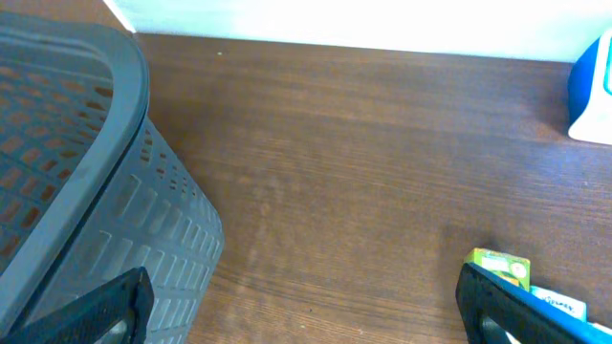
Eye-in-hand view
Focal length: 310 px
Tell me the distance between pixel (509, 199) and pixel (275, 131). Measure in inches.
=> About 13.3 inches.
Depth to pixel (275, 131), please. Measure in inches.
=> About 19.2 inches.
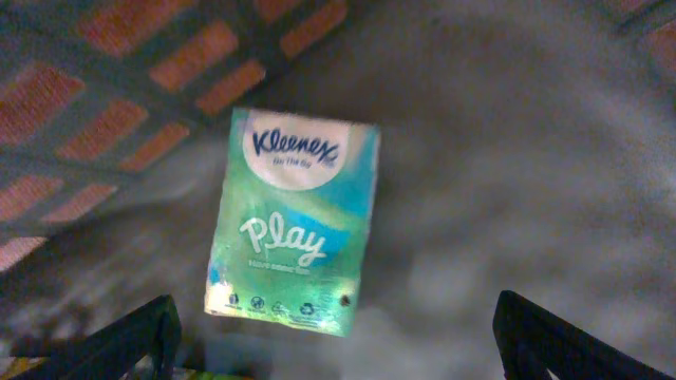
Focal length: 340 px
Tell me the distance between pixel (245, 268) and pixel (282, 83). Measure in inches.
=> About 3.3 inches.
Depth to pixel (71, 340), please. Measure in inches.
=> About 6.4 inches.
